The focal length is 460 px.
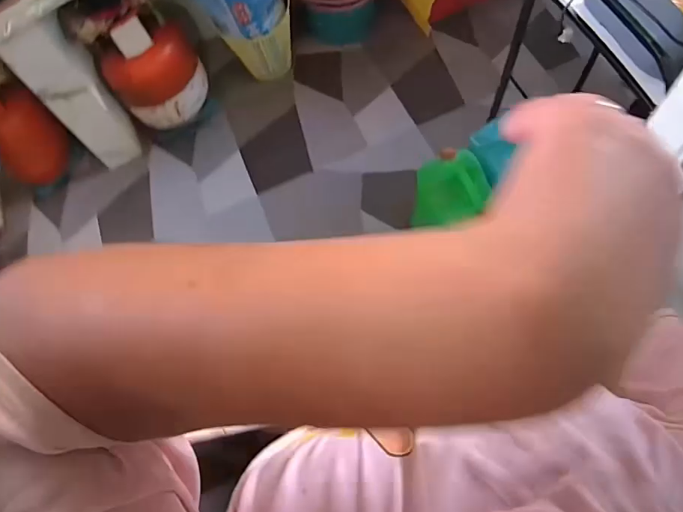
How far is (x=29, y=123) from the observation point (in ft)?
4.115

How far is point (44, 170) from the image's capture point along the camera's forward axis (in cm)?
145.2

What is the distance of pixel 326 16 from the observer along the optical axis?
1486mm

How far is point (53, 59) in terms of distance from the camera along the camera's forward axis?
107.2 centimetres

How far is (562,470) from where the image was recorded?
0.649 feet

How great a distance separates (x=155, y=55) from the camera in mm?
1228

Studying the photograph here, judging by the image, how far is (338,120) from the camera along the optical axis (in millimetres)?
1564

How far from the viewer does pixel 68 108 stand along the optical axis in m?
1.227
